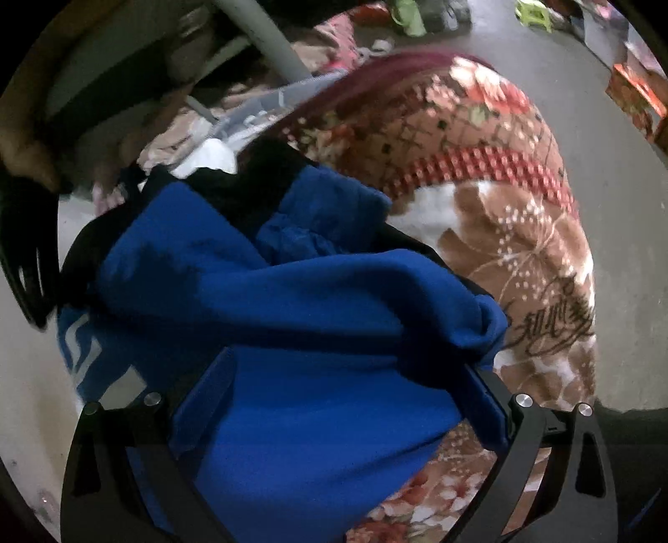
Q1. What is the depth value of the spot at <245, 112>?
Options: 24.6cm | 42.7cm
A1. 42.7cm

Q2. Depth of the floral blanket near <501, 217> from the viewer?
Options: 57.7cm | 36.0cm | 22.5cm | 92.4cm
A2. 22.5cm

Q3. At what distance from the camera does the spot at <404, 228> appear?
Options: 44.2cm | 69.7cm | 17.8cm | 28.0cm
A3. 28.0cm

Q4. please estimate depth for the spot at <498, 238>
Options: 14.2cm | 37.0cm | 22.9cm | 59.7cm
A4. 22.9cm

